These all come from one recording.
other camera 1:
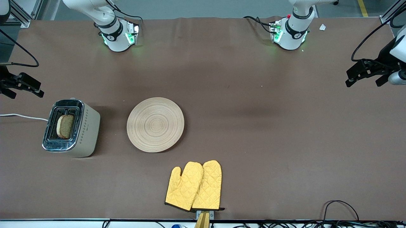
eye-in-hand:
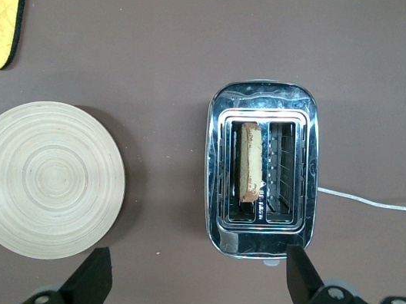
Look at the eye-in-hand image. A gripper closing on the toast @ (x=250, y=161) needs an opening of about 3.0 centimeters.
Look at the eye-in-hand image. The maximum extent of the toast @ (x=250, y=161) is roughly 11.1 centimeters.
